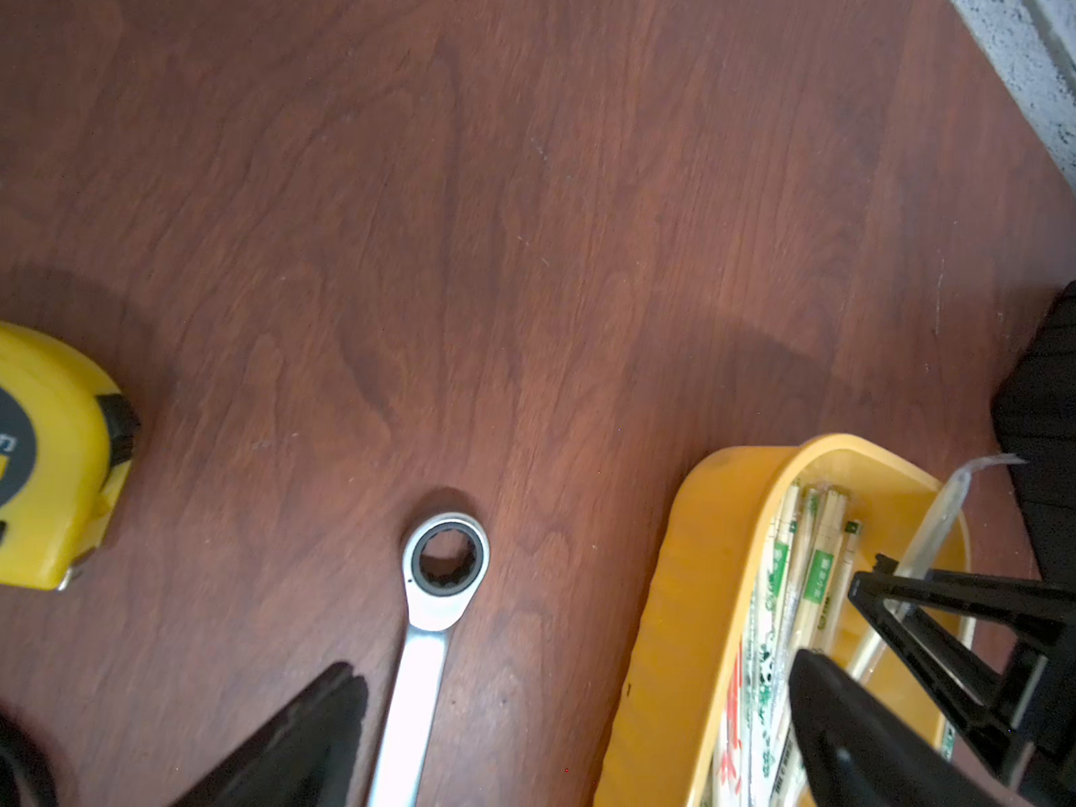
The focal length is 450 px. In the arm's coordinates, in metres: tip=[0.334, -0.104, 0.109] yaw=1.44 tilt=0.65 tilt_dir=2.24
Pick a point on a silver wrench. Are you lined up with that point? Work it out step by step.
Silver wrench: pixel (435, 579)
Spot straight below the gripper: (480, 547)
Gap right in the picture ~ -0.016 m
Gap up in the picture ~ -0.010 m
Picture right, in the arm's axes = (cos(yaw), sin(yaw)) = (cos(1.44), sin(1.44)) = (0.130, 0.991)
Picture up, in the arm's axes = (-sin(yaw), cos(yaw)) = (-0.991, 0.130)
Move = gap right * picture right + gap up * picture up = -0.016 * (0.130, 0.991) + (-0.010) * (-0.991, 0.130) = (0.008, -0.017) m
Goal = tip + move = (0.334, -0.104) + (0.008, -0.017) = (0.342, -0.121) m
Distance to move = sqrt(0.008**2 + (-0.017)**2) = 0.019 m
Lined up (within 0.02 m)? 0.019 < 0.02, so yes
